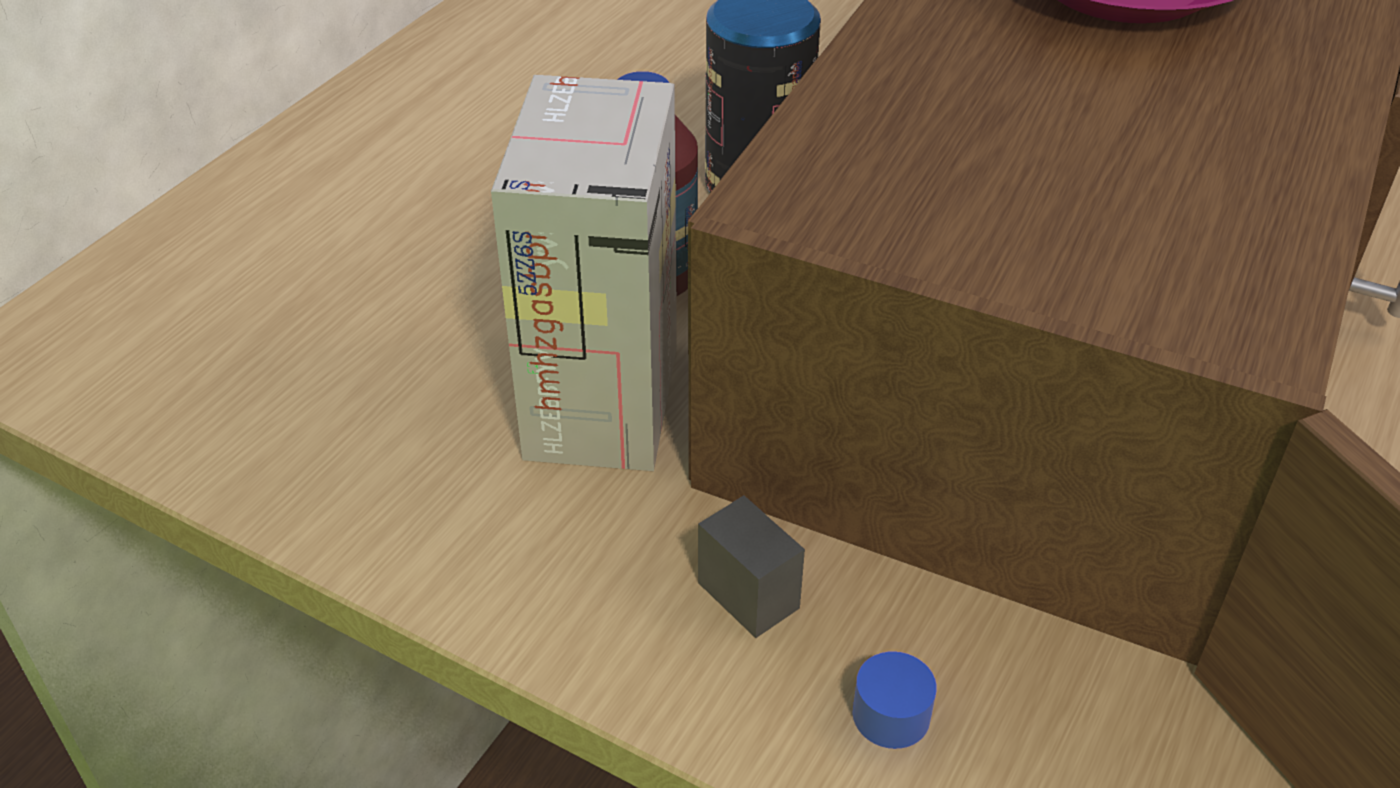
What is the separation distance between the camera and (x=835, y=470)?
2.182 feet

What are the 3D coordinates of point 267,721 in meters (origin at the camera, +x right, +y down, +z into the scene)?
(-0.367, 0.278, 1.215)

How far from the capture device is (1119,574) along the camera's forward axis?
2.060ft

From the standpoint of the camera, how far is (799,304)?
1.997 feet

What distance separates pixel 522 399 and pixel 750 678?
17.7 centimetres

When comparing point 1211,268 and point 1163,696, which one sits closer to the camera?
point 1211,268

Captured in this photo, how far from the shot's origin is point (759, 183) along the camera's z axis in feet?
2.08

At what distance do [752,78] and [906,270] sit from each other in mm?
268

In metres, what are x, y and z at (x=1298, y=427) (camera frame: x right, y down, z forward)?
(0.221, 0.012, 0.528)

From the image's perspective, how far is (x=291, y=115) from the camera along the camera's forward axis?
3.164ft

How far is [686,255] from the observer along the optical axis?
0.81 meters

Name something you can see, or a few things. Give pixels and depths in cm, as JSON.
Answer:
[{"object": "box", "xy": [590, 268], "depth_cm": 64.0}]

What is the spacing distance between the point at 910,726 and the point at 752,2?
1.431 ft

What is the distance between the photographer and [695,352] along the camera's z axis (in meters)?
0.66

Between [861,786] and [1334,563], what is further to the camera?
[861,786]

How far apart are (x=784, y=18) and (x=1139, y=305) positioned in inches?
12.93

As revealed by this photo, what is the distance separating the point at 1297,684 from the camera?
574 mm
